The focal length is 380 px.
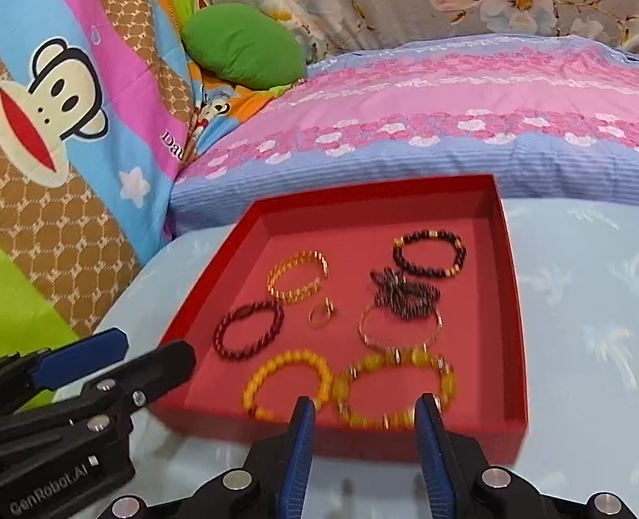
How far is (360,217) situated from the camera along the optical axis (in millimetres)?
367

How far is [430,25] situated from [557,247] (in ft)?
3.129

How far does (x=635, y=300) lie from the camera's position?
20.3cm

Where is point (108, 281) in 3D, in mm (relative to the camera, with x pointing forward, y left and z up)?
(431, 272, -19)

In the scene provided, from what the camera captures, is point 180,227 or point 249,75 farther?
point 249,75

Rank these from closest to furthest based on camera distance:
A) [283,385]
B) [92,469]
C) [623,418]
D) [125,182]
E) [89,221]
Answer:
[92,469]
[623,418]
[283,385]
[89,221]
[125,182]

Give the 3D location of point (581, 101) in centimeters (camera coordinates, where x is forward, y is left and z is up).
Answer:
(45.2, -39.4, 26.9)

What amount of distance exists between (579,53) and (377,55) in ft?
1.785

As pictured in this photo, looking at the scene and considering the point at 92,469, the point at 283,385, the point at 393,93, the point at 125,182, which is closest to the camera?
the point at 92,469

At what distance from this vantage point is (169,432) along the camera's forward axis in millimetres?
248

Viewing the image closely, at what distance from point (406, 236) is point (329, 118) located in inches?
13.41

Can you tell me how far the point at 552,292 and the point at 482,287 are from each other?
0.054 m

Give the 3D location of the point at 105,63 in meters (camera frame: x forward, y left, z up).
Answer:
(0.473, 0.346, 0.322)

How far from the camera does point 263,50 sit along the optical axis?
2.747 ft

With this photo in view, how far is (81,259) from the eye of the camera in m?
0.402

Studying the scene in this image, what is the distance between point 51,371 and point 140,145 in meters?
0.461

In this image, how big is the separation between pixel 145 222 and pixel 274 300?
11.44 inches

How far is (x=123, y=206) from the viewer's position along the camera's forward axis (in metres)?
0.463

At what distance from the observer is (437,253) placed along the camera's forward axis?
309 millimetres

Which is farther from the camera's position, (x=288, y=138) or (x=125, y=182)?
(x=288, y=138)

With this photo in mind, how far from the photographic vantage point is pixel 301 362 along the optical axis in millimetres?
261

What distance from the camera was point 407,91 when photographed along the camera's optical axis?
62.4 centimetres

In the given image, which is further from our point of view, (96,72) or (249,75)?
(249,75)
